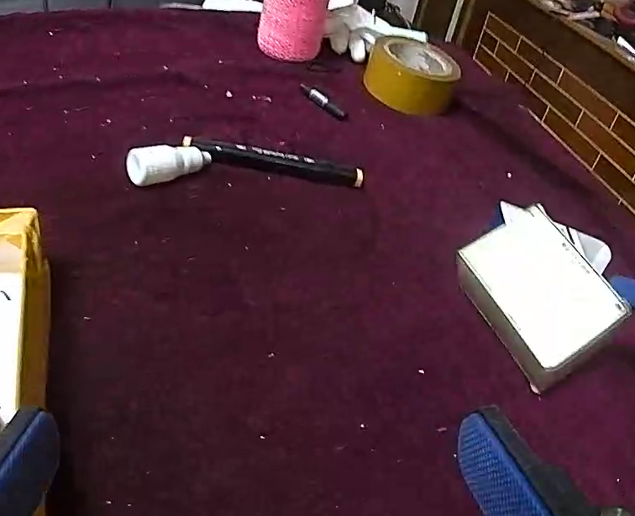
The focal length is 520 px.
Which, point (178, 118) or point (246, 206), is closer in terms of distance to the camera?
point (246, 206)

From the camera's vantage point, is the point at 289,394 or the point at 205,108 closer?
the point at 289,394

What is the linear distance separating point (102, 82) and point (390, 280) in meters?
0.35

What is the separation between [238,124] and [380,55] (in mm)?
204

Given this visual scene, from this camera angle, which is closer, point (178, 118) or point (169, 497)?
point (169, 497)

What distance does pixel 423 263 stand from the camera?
37.8cm

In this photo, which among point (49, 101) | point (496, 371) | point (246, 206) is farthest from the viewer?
point (49, 101)

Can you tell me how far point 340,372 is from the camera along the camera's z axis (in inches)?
11.38

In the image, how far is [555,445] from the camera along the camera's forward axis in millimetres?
283

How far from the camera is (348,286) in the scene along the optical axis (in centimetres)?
34.1

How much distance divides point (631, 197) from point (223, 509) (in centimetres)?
109.1

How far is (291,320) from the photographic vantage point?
1.012 feet

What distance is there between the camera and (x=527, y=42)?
1.22 meters

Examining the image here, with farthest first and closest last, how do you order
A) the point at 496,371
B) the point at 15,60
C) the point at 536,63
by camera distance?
the point at 536,63 → the point at 15,60 → the point at 496,371

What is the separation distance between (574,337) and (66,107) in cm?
45.7

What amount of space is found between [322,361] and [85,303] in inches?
5.58

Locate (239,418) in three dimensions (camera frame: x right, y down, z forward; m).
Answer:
(-0.038, 0.081, 0.252)

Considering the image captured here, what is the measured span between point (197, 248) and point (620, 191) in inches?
40.30

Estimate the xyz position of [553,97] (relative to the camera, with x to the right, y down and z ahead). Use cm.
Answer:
(59.5, -39.3, 114.9)

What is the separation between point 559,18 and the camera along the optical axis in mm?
1084

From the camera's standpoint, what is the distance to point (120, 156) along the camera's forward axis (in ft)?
1.27

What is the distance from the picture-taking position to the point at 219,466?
230mm

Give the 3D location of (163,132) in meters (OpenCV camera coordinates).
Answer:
(-0.132, -0.110, 0.425)
